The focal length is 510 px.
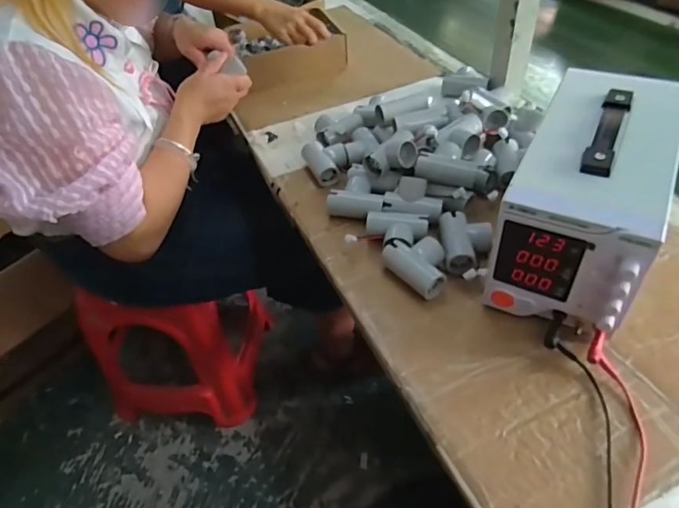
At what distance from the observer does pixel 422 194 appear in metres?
0.650

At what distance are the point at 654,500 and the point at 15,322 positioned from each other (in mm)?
1194

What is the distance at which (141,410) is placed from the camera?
131.7 centimetres

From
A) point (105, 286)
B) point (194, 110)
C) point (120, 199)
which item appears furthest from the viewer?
point (105, 286)

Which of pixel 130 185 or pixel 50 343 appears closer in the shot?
pixel 130 185

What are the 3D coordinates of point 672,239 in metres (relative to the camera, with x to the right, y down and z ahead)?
(0.389, -0.017, 0.617)

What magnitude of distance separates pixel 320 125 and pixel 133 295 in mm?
527

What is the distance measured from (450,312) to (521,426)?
0.138m

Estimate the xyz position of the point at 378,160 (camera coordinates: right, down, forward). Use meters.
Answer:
(0.051, -0.122, 0.666)

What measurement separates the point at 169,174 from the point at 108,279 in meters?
0.349

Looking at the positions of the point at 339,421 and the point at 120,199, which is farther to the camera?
the point at 339,421

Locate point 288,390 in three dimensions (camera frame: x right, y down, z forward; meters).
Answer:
(-0.134, 0.353, 1.317)

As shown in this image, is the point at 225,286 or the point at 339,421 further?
the point at 339,421

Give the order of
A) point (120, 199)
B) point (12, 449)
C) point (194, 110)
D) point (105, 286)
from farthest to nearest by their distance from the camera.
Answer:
point (12, 449), point (105, 286), point (194, 110), point (120, 199)

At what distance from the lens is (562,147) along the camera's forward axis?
491 mm

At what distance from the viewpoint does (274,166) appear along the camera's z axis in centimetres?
78.5

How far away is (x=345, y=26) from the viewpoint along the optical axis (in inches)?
44.87

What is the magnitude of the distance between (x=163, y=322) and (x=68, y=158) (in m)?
0.533

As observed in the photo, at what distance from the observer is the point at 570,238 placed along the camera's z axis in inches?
17.63

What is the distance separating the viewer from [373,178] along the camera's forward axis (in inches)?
26.90

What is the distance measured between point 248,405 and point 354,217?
0.819 m

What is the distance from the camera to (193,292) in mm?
1036

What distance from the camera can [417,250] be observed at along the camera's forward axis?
0.600 metres
